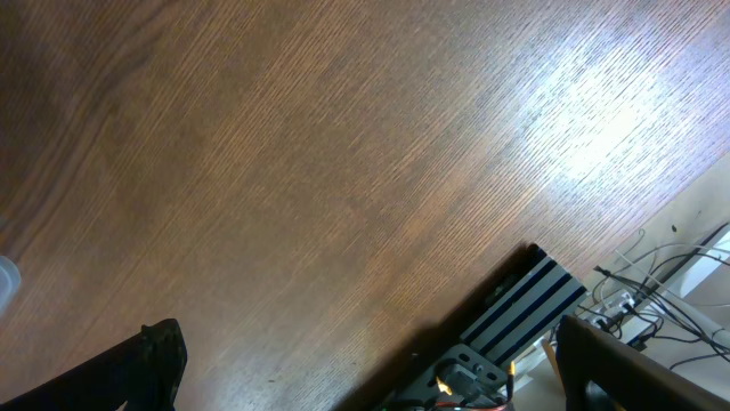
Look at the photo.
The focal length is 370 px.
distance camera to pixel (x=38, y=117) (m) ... 0.265
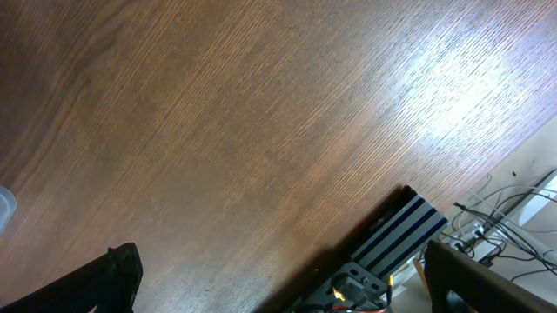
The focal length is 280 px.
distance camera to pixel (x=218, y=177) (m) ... 0.301
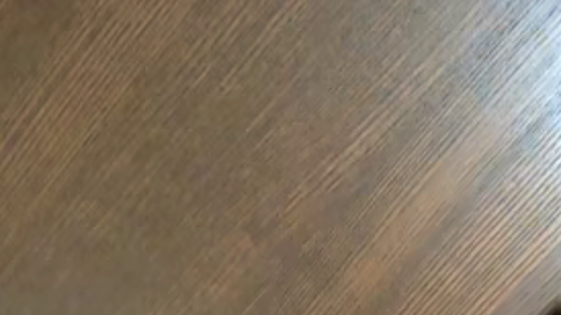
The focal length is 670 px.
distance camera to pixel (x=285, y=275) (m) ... 0.296
